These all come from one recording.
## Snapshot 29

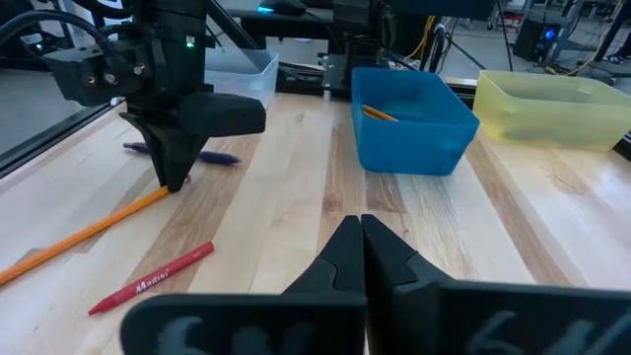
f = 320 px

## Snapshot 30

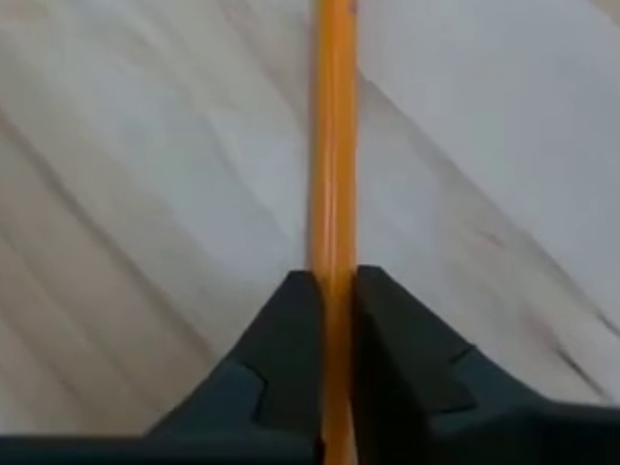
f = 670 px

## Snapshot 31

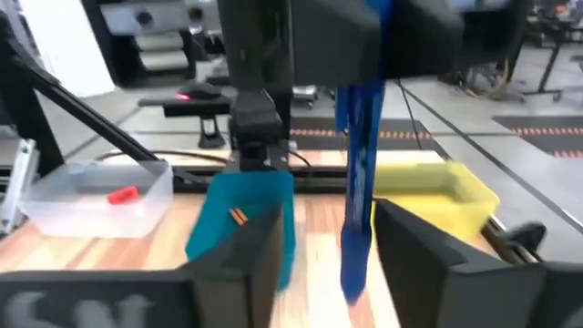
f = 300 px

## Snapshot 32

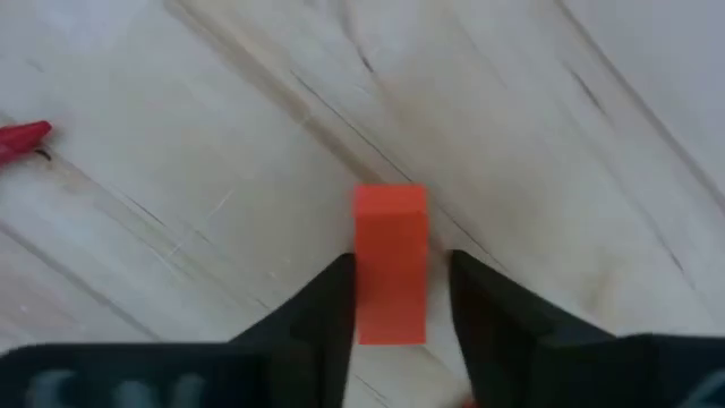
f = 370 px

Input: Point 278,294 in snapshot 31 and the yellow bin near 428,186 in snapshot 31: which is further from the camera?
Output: The yellow bin near 428,186 in snapshot 31.
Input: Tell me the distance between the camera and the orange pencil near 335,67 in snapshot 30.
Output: Roughly 11.2 cm.
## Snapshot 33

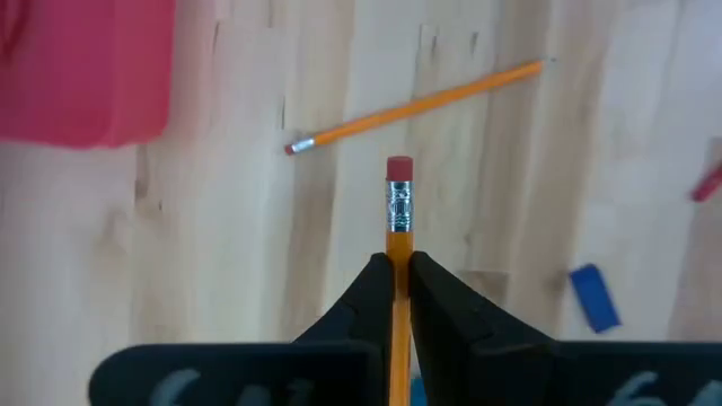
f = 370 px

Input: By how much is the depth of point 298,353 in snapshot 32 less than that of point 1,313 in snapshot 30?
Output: 7.0 cm.
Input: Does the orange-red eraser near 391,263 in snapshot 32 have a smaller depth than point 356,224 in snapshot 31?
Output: Yes.
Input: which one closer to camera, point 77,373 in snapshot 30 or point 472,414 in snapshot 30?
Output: Point 472,414 in snapshot 30.
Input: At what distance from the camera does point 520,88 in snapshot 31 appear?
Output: Roughly 379.5 cm.
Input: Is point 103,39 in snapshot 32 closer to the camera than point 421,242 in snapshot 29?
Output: Yes.
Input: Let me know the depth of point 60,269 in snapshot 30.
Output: Roughly 10.9 cm.
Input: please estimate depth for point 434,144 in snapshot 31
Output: Roughly 265.5 cm.
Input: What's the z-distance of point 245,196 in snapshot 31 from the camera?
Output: Roughly 48.8 cm.
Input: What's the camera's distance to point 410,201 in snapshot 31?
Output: Roughly 51.1 cm.
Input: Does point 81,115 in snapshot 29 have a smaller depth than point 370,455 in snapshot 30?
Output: No.
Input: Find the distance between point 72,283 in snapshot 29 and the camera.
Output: Roughly 22.5 cm.
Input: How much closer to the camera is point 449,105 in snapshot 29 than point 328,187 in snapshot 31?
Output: 12.6 cm.
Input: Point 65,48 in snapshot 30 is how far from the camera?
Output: Roughly 11.6 cm.
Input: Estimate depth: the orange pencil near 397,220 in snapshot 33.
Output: Roughly 10.1 cm.
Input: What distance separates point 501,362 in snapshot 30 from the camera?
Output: Roughly 11.3 cm.
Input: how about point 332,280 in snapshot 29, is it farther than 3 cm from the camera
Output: Yes.
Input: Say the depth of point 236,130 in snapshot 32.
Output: Roughly 9.2 cm.
